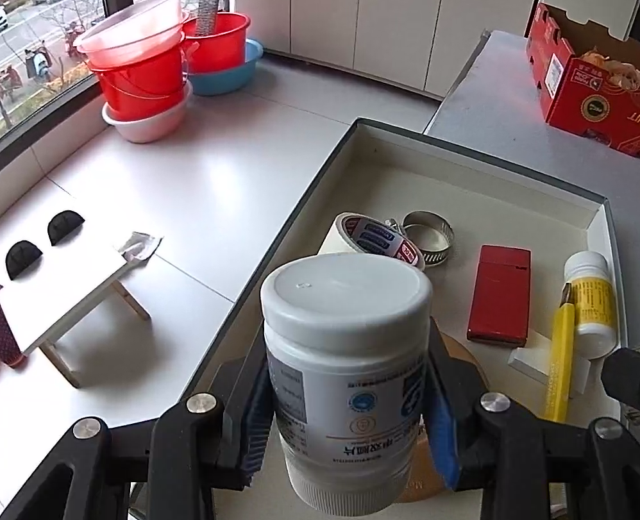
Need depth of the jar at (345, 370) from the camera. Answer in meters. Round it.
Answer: Looks like 0.07 m.
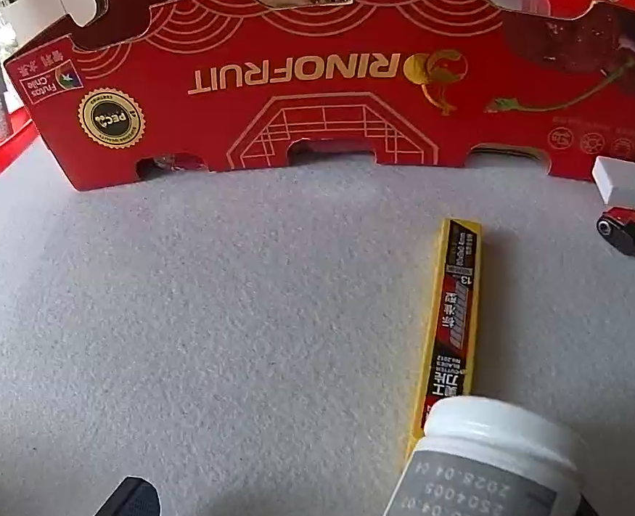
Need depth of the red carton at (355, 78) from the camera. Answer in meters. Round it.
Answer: Looks like 0.16 m.
